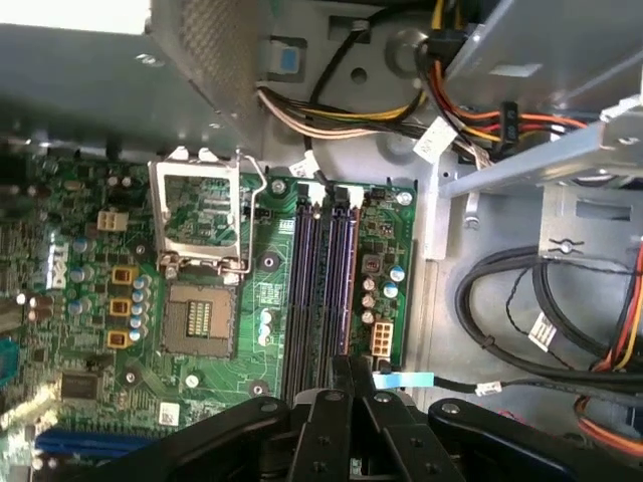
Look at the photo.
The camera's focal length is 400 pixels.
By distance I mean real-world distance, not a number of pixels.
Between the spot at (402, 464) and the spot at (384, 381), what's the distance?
roughly 13.5 centimeters
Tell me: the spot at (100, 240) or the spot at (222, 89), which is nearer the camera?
The spot at (222, 89) is closest.
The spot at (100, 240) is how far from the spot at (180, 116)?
roughly 11.7 centimeters
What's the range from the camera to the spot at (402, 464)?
It's 7.8 centimeters away.
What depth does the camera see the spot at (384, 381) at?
That's 20.9 centimeters.
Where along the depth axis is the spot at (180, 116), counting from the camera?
I'd say 15.0 centimeters.
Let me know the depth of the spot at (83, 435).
The depth is 22.8 centimeters.
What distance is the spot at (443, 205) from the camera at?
The camera is 23.2 centimeters from the spot at (443, 205).
